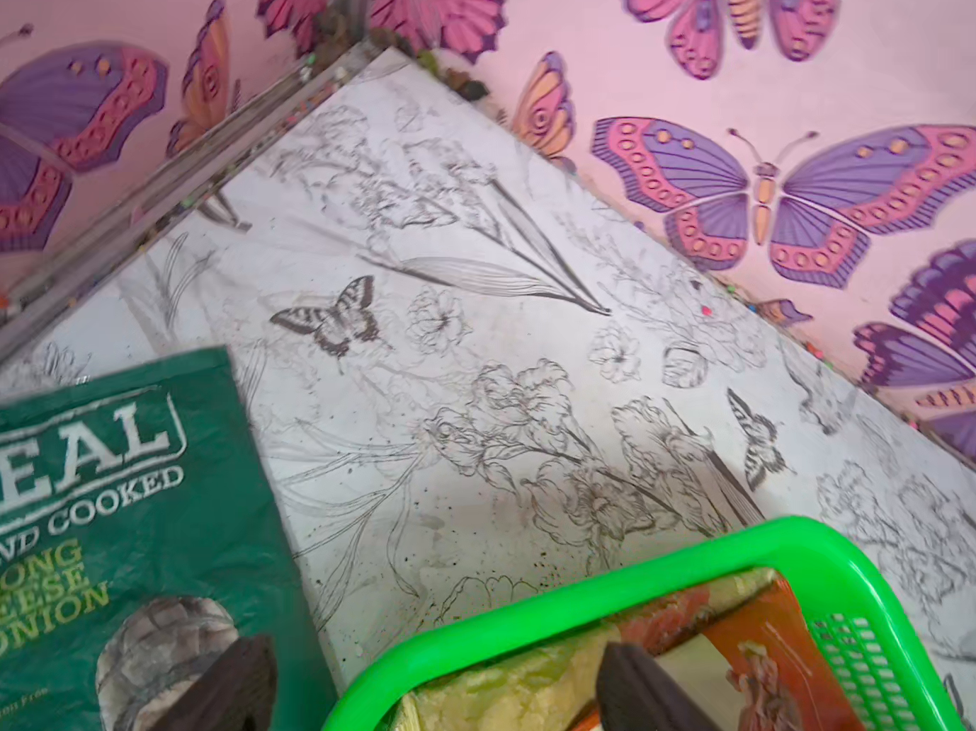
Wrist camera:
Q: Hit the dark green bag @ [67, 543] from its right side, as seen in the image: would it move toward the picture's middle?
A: no
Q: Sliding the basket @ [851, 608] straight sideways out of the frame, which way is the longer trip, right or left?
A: left
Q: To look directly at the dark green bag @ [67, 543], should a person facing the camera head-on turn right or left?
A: right
